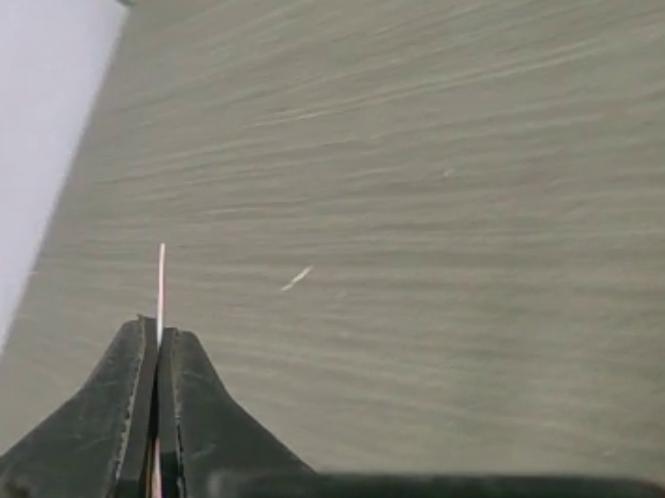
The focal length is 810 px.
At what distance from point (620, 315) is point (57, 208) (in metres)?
0.609

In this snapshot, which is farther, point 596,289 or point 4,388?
point 4,388

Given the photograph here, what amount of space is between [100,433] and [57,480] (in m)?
0.014

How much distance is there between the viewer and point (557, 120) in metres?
0.404

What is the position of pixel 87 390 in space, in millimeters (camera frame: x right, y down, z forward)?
(-33, 19, 103)

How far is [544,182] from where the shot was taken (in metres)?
0.395

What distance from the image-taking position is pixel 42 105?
881mm

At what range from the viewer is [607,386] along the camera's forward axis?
337 millimetres

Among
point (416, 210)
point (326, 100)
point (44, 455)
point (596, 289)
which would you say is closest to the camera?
point (44, 455)

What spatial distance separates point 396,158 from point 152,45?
401mm

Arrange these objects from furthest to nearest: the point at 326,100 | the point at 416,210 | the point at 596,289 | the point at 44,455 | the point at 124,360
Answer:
1. the point at 326,100
2. the point at 416,210
3. the point at 596,289
4. the point at 124,360
5. the point at 44,455

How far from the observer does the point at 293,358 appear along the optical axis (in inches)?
18.34

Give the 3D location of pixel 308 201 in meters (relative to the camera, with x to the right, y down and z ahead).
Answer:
(-0.017, -0.030, 0.511)

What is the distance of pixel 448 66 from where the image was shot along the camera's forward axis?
469mm

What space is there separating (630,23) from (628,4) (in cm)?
1.0

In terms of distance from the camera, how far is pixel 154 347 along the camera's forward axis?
0.411 feet

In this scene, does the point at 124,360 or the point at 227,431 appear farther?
the point at 124,360

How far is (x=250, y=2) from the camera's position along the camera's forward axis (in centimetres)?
66.4

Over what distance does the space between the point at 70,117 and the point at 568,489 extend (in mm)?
936

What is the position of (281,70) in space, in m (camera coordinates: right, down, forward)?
(-0.039, -0.129, 0.591)

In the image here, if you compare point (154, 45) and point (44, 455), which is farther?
point (154, 45)

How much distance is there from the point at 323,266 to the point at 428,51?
0.138 meters

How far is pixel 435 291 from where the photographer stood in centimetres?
41.5
